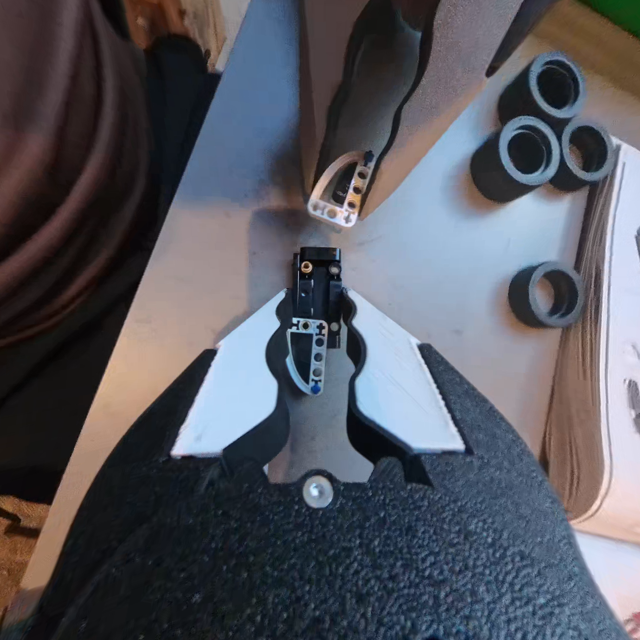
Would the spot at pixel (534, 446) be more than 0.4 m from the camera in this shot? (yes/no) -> No
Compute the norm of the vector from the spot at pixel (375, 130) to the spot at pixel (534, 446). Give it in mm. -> 229 mm
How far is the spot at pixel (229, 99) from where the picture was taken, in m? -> 0.153 m
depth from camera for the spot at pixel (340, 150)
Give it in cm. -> 16.3 cm
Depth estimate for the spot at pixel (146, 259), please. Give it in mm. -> 234 mm
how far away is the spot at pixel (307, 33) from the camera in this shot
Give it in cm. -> 9.6 cm
